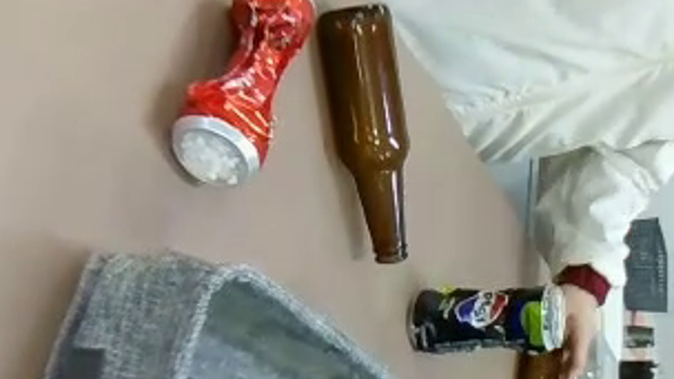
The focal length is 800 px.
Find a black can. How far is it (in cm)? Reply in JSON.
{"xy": [451, 320], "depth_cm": 69.5}
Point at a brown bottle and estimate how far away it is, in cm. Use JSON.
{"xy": [353, 36], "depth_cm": 55.7}
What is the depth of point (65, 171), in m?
0.356
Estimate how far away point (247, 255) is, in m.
0.491
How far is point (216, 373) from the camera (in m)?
0.443
